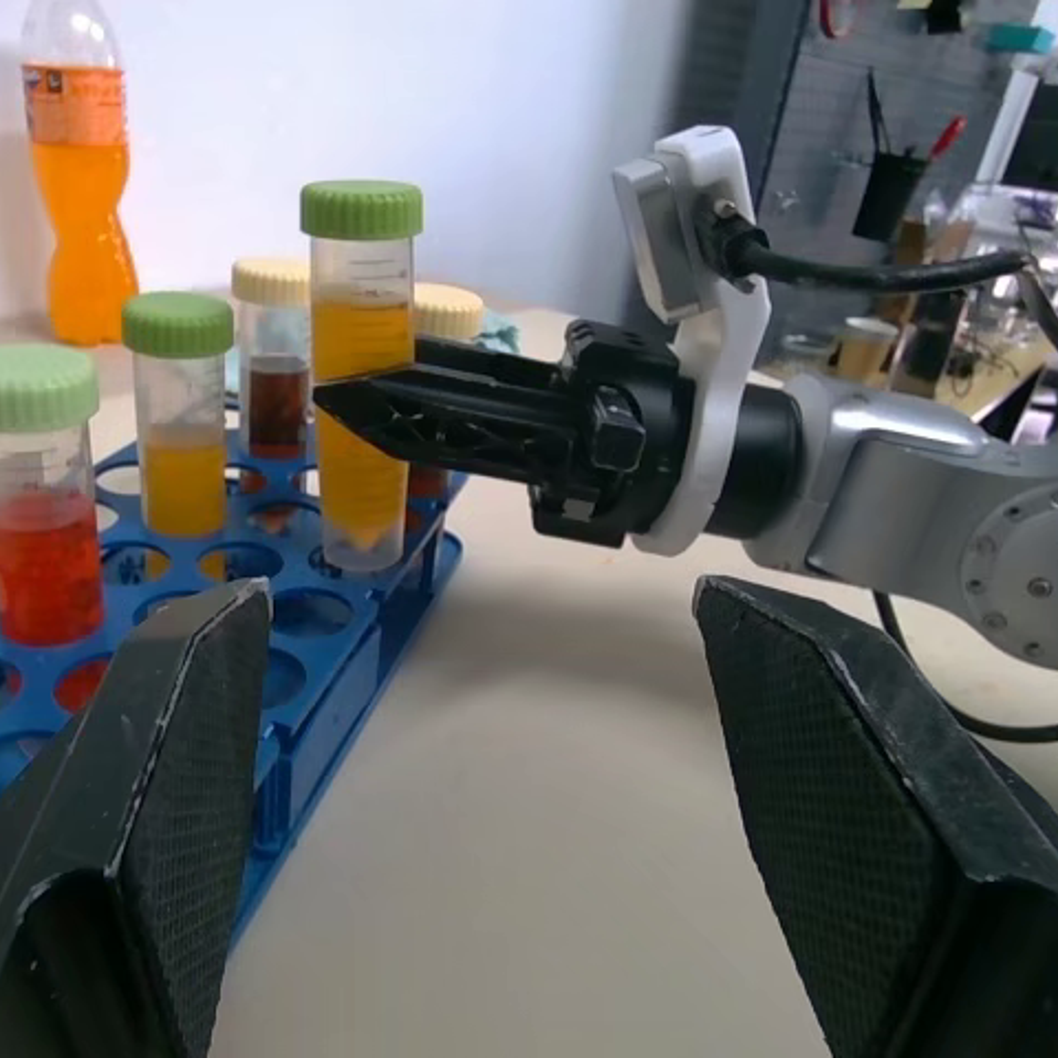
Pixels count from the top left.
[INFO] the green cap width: 3 centimetres
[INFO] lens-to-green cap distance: 25 centimetres
